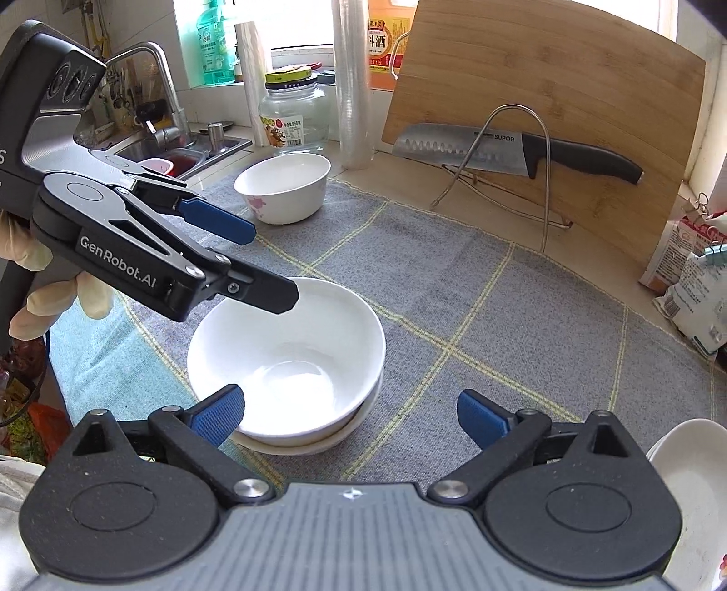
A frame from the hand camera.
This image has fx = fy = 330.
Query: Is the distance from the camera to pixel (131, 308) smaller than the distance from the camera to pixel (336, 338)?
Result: No.
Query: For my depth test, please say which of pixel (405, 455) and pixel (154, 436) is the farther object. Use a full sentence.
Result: Of pixel (405, 455) and pixel (154, 436), the more distant from the viewpoint is pixel (405, 455).
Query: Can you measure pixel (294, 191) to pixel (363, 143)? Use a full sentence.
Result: A straight line from pixel (294, 191) to pixel (363, 143) would be 7.2 inches long.
